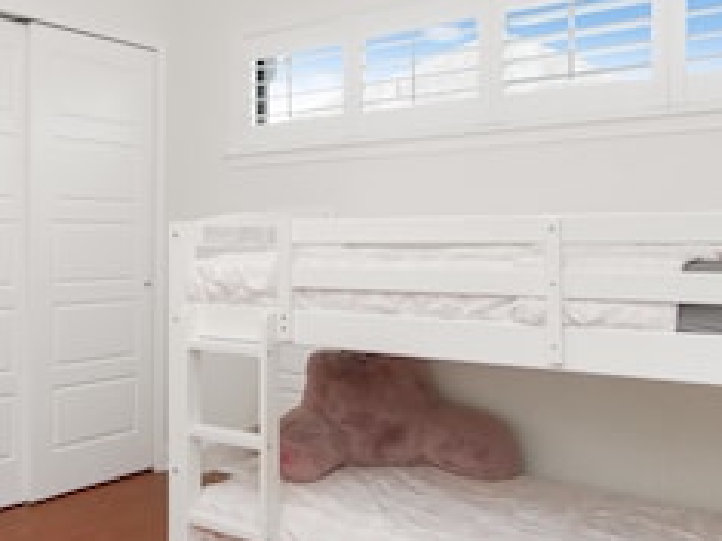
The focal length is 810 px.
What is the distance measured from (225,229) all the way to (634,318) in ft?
4.05

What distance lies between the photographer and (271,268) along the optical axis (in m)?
2.51

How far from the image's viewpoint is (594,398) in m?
3.08

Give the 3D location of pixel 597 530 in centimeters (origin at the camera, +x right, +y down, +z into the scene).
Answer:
(62, 72, 264)

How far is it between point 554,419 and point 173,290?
4.65ft

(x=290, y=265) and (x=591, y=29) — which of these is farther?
(x=591, y=29)

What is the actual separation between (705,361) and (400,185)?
60.0 inches

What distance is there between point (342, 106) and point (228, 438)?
1.57 m

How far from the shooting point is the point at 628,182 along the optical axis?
2980 millimetres

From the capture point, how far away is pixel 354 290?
2368mm

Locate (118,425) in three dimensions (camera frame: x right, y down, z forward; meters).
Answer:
(-1.11, 0.70, 3.57)

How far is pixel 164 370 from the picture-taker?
149 inches

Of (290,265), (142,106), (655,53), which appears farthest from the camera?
(142,106)

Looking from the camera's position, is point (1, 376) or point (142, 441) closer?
point (1, 376)

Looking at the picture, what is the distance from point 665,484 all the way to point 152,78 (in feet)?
8.42

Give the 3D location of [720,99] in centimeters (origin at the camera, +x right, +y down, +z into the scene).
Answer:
(105, -54, 285)

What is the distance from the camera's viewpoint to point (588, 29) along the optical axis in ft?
9.95

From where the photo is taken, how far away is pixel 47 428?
322 centimetres

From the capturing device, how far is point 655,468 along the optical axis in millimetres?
3007

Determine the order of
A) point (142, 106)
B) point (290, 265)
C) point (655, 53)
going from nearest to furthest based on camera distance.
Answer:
point (290, 265) → point (655, 53) → point (142, 106)

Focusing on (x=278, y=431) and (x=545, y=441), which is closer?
(x=278, y=431)

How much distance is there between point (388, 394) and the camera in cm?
304

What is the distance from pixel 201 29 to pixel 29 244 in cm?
138
